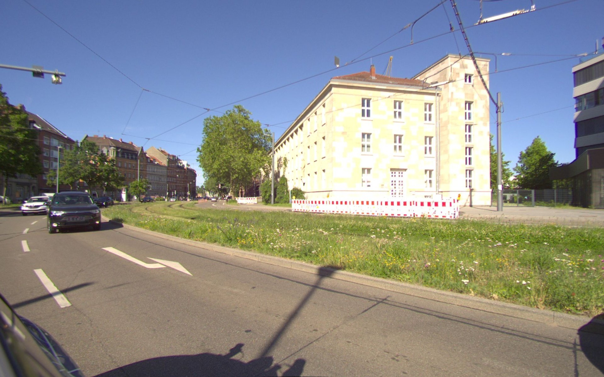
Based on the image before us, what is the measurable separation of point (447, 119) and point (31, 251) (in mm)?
34275

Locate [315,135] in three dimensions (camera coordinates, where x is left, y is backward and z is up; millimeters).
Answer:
(-2143, -37090, 6000)

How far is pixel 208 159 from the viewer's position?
5081 cm

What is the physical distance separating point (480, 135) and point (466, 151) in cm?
227

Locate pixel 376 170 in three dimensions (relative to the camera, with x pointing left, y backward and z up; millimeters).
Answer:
(-8095, -32008, 1733)

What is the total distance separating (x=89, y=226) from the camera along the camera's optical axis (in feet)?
45.3

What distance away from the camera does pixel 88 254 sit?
8313 mm

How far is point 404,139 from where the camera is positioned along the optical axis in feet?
108

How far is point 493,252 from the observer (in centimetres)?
713

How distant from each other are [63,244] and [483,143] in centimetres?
3628

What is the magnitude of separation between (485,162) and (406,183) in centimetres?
878

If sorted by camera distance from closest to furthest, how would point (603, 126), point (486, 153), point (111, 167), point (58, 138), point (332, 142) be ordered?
point (332, 142)
point (486, 153)
point (603, 126)
point (111, 167)
point (58, 138)

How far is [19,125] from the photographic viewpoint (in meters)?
33.9

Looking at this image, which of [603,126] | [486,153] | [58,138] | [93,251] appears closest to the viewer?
[93,251]

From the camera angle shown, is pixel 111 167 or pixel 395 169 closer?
pixel 395 169

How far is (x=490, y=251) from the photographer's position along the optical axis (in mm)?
7152

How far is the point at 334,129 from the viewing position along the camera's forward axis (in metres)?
31.2

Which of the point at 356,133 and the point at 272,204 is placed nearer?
the point at 356,133

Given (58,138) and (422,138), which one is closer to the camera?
(422,138)

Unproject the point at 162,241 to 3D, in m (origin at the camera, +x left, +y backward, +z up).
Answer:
(4.43, -10.31, -1.73)

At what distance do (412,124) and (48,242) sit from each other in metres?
31.7

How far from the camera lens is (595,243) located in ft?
24.5

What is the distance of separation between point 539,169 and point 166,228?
260 feet
